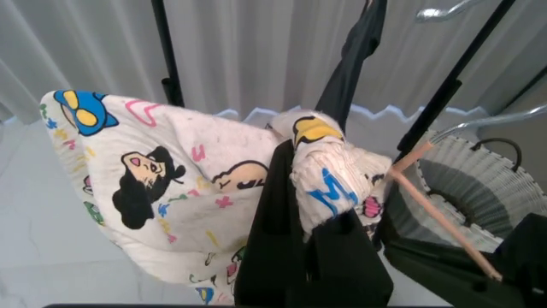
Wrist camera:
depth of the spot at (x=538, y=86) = 1.38 m.
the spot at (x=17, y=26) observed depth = 1.05 m.
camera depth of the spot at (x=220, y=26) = 1.16 m.
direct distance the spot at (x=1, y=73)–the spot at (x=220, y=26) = 0.96 m.
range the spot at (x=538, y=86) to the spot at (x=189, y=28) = 1.72 m.
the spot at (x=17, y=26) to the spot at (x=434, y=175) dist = 1.76 m.
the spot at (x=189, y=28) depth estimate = 1.15 m.
